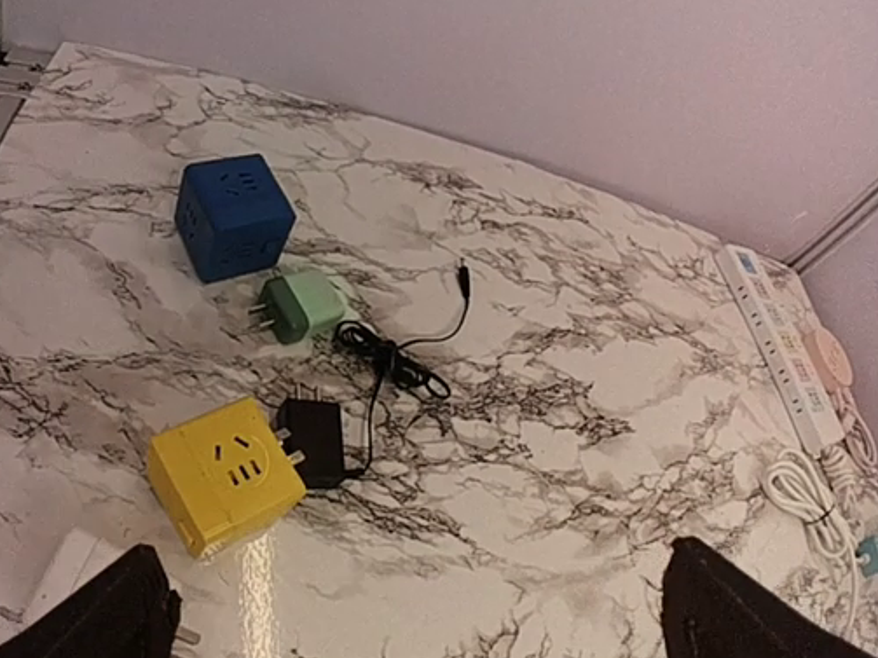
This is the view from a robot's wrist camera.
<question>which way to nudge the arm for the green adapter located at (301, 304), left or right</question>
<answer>left</answer>
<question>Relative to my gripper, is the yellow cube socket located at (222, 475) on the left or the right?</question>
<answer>left</answer>
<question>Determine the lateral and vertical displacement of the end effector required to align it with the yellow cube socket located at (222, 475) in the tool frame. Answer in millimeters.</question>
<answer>left: 91, down: 107</answer>
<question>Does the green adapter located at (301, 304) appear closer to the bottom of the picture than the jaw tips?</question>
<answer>No.</answer>
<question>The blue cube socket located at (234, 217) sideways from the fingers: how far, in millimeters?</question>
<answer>left: 112</answer>
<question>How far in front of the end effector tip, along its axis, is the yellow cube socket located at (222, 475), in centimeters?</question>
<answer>13.5</answer>
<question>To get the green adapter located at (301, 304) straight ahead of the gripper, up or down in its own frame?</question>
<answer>down</answer>
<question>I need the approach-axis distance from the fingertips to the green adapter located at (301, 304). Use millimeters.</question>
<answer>273</answer>
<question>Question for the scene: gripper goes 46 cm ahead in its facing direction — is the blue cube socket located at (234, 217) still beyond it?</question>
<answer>No.</answer>
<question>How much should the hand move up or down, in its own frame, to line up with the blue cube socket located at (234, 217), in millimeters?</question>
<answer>down: 28</answer>
